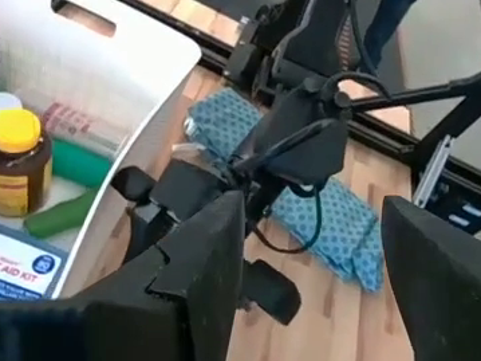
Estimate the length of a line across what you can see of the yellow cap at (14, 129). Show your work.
Actual size ≈ 4.5 cm
Endpoints: (14, 109), (14, 152)
Size in pixels = 152 - 109 = 43 px
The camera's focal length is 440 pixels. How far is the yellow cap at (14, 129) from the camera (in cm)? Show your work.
Distance = focal length · actual size / size in pixels = 440 · 4.5 / 43 = 46.0 cm
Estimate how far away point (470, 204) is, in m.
0.932
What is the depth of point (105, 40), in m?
0.534
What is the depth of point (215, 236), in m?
0.079
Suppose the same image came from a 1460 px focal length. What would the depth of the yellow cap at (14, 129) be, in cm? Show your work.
Distance = focal length · actual size / size in pixels = 1460 · 4.5 / 43 = 152.8 cm
